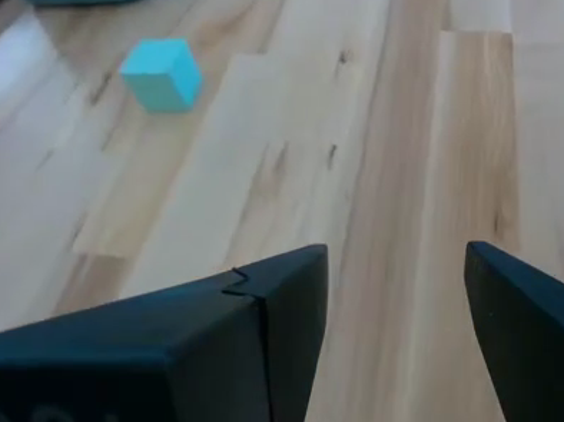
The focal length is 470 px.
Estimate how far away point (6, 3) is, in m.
0.37
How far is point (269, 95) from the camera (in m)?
0.28
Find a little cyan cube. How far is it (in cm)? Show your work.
Pixel: (162, 73)
Opposite edges: (122, 75), (201, 75)
Span in the image = 201 - 122 = 79 px
Actual span ≈ 4.5 cm
Depth = focal length * actual span / span in the image = 470 * 4.5 / 79 = 26.8 cm
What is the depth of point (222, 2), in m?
0.34
